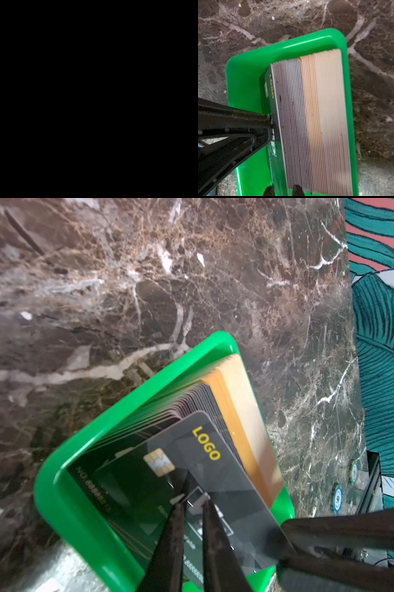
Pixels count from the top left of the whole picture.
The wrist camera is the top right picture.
Operator: Determine the additional camera distance of the spot at (x=203, y=91) over the spot at (x=241, y=89). (Unit: centimetres) Use a full sentence.
Robot: The camera's distance to the spot at (x=203, y=91) is greater than its distance to the spot at (x=241, y=89) by 6.1 centimetres.
Operator: Looking at this photo, what's the depth of the green tray at pixel (x=246, y=76)? (Unit: centimetres) Use a full sentence.
Robot: From the lens, the green tray at pixel (x=246, y=76) is about 13.9 centimetres away.
Operator: Give the depth of the spot at (x=379, y=93) relative to the camera. (Unit: centimetres) Use a full sentence.
Robot: The range from the camera to the spot at (x=379, y=93) is 12.6 centimetres.
Operator: Of the spot at (x=364, y=100) and the spot at (x=313, y=166), which sits deeper in the scene? Use a full sentence.
Robot: Of the spot at (x=364, y=100) and the spot at (x=313, y=166), the camera is farther from the spot at (x=364, y=100).
Operator: Which one's nearer, the spot at (x=335, y=98) or the spot at (x=359, y=154)? Use a full sentence.
Robot: Depth-wise, of the spot at (x=335, y=98) and the spot at (x=359, y=154), the nearer is the spot at (x=335, y=98).
